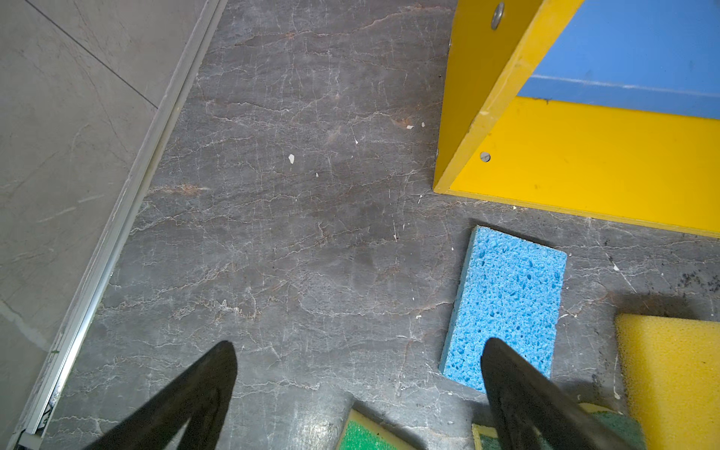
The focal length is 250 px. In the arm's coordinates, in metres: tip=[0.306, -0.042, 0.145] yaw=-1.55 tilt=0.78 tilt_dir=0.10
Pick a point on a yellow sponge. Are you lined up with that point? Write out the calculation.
Yellow sponge: at (651, 350)
Going straight down, the gripper lands at: (369, 325)
Error right in the image ~ 0.205 m
Error up in the image ~ -0.014 m
Image right, in the arm's axes = (cos(yaw), sin(yaw)) = (cos(-1.55), sin(-1.55)) = (0.021, -1.000)
Image up, in the arm's axes = (-sin(yaw), cos(yaw)) = (1.000, 0.021)
Move = error right * image right + error up * image up = 0.205 * (0.021, -1.000) + (-0.014) * (1.000, 0.021) = (-0.010, -0.205) m
Target = tip + move = (0.306, -0.042) + (-0.010, -0.205) = (0.296, -0.247) m
Distance to move = sqrt((-0.010)**2 + (-0.205)**2) = 0.205 m
Lined up (within 0.02 m)? 0.205 >= 0.02, so no
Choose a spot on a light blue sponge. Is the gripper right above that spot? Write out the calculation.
Light blue sponge: at (511, 280)
Going straight down, the gripper lands at: (369, 325)
Error right in the image ~ 0.121 m
Error up in the image ~ 0.033 m
Image right, in the arm's axes = (cos(yaw), sin(yaw)) = (cos(-1.55), sin(-1.55)) = (0.021, -1.000)
Image up, in the arm's axes = (-sin(yaw), cos(yaw)) = (1.000, 0.021)
Move = error right * image right + error up * image up = 0.121 * (0.021, -1.000) + 0.033 * (1.000, 0.021) = (0.036, -0.120) m
Target = tip + move = (0.306, -0.042) + (0.036, -0.120) = (0.342, -0.162) m
Distance to move = sqrt(0.036**2 + (-0.120)**2) = 0.125 m
Lined up (within 0.02 m)? 0.125 >= 0.02, so no
